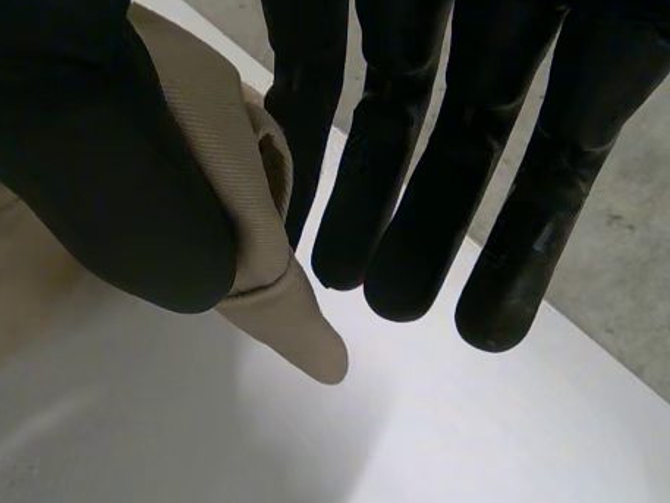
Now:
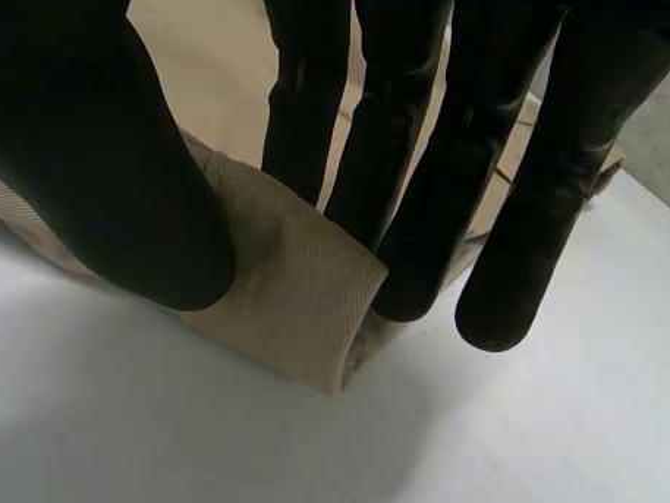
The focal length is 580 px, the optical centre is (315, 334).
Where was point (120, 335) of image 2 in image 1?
out of view
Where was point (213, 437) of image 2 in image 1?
out of view
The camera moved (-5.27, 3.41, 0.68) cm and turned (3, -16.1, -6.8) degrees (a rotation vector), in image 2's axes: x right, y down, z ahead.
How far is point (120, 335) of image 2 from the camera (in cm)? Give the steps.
Same point in image 1: out of view, so can't triangulate
Depth ≈ 12.5 cm
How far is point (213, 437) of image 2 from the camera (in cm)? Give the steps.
Same point in image 1: out of view, so can't triangulate
Depth ≈ 12.0 cm
